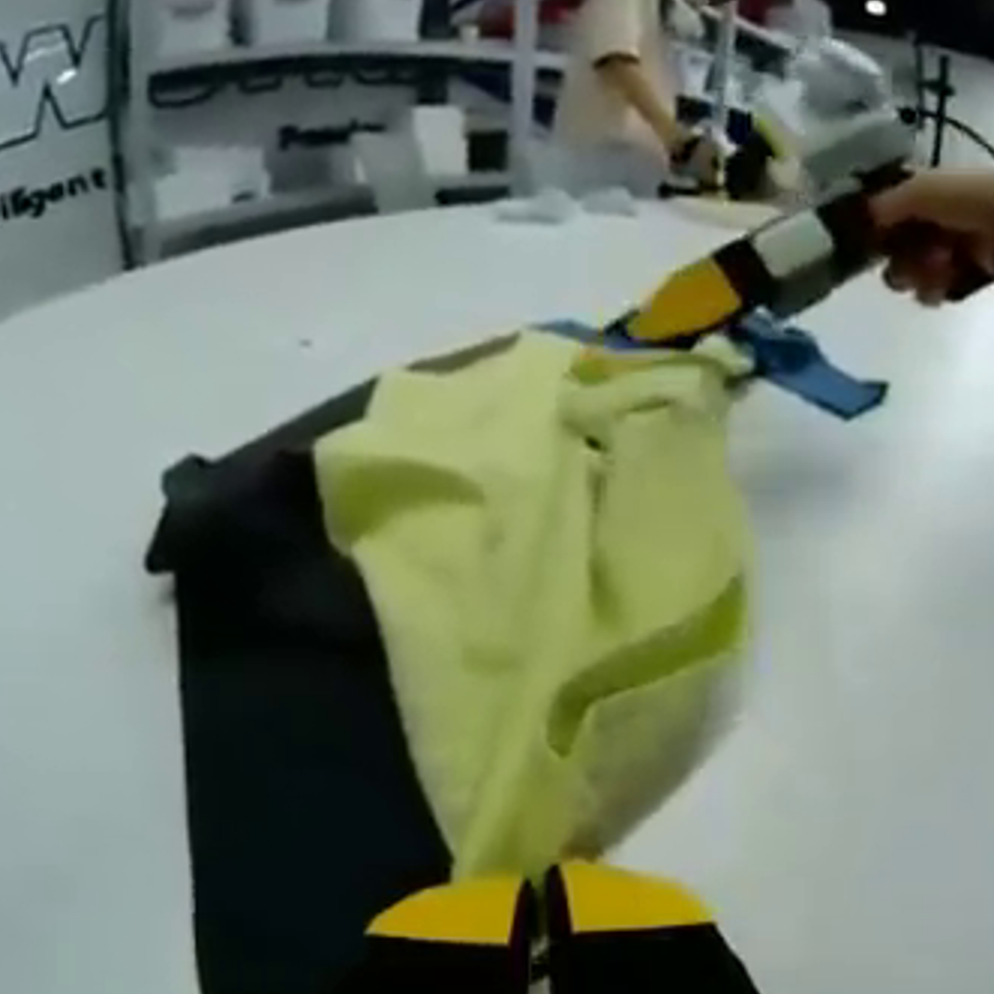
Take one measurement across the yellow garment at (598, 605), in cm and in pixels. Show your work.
True size ≈ 12.0 cm
Edges: (373, 605), (743, 605)
Apparent size = 743 − 373 = 370 px
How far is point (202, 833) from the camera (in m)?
0.151
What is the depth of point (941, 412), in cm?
42.0
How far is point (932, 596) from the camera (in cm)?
24.3
